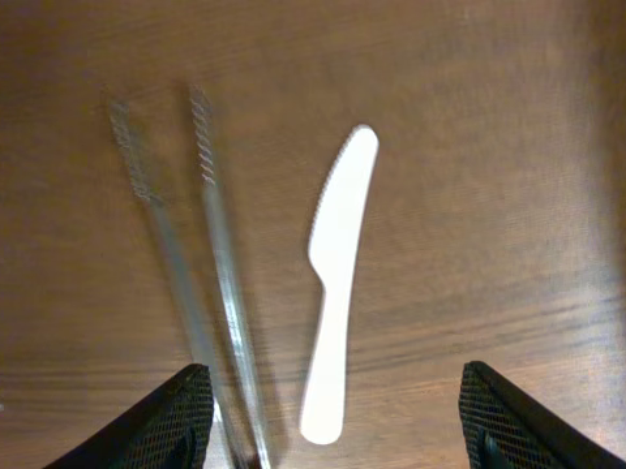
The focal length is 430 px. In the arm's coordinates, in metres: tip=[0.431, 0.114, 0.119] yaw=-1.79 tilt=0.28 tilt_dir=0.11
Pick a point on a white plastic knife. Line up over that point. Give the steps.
White plastic knife: at (335, 228)
Spot straight below the gripper: (360, 253)
Gap right in the picture ~ -0.013 m
Gap up in the picture ~ 0.012 m
Picture right, in the arm's axes = (cos(yaw), sin(yaw)) = (cos(-1.79), sin(-1.79)) = (-0.217, -0.976)
Picture up, in the arm's axes = (-sin(yaw), cos(yaw)) = (0.976, -0.217)
Move = gap right * picture right + gap up * picture up = -0.013 * (-0.217, -0.976) + 0.012 * (0.976, -0.217) = (0.015, 0.010) m
New position = tip + move = (0.431, 0.114) + (0.015, 0.010) = (0.446, 0.124) m
Length of the move = sqrt(0.015**2 + 0.010**2) = 0.018 m
Lined up to begin with (within 0.02 m)? 0.018 < 0.02, so yes
